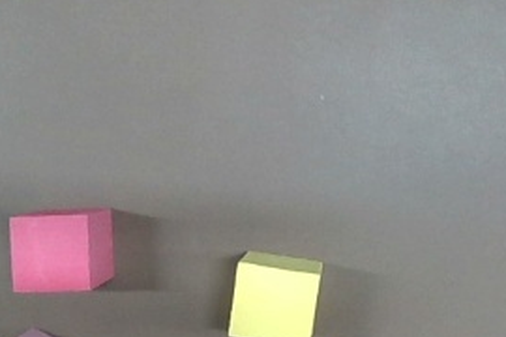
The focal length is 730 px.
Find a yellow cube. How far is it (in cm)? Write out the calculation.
Location: (274, 304)
Opposite edges: (235, 294), (315, 306)
Span in the image = √((315 - 235)² + (306 - 294)²) = 81 px
Physical span ≈ 6.1 cm
Distance = focal length · physical span / span in the image = 730 · 6.1 / 81 = 55.0 cm
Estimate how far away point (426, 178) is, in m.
0.605
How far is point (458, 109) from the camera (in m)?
0.601
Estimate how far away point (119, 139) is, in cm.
60.4
